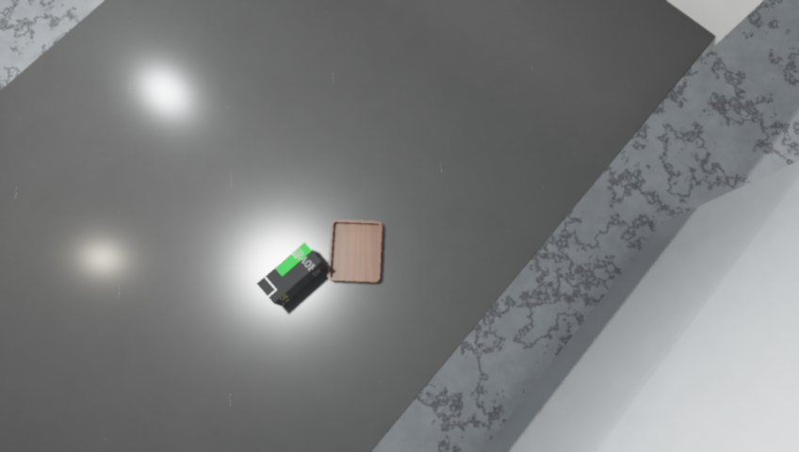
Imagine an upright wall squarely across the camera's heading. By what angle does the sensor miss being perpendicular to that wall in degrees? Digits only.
13
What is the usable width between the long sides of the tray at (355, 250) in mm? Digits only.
73
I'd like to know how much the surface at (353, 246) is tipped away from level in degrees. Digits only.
0
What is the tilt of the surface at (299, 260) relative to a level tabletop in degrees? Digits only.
0
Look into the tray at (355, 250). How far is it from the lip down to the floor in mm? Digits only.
10
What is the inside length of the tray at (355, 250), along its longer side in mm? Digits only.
89
